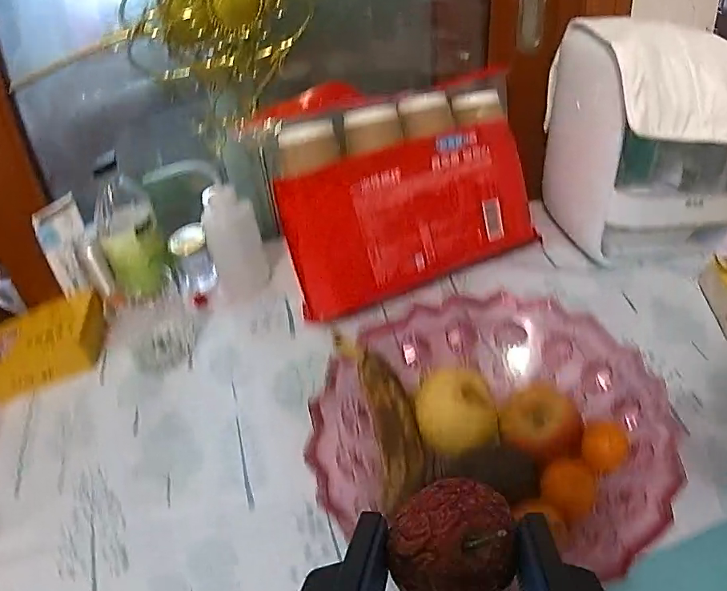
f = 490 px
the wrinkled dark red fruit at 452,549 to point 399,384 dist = 0.278 metres
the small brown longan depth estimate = Not in this picture
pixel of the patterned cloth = 126,469
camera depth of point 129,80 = 0.534 metres
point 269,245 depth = 0.663 metres
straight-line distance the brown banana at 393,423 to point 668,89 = 0.416 metres
